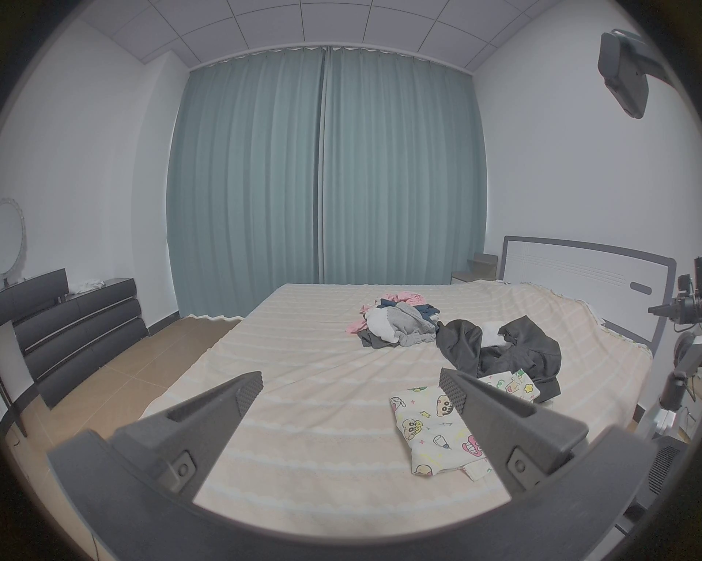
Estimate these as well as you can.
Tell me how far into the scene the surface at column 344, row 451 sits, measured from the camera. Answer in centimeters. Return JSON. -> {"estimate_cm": 27.2}
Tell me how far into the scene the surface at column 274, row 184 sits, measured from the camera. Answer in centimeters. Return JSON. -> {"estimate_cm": 149.0}
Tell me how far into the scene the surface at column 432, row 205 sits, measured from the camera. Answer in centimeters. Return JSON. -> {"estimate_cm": 164.8}
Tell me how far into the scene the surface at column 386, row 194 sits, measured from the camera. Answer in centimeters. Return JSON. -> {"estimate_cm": 158.9}
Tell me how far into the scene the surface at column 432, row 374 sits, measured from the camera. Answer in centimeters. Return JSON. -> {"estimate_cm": 48.1}
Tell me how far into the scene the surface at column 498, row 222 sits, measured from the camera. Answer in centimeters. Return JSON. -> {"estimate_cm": 155.2}
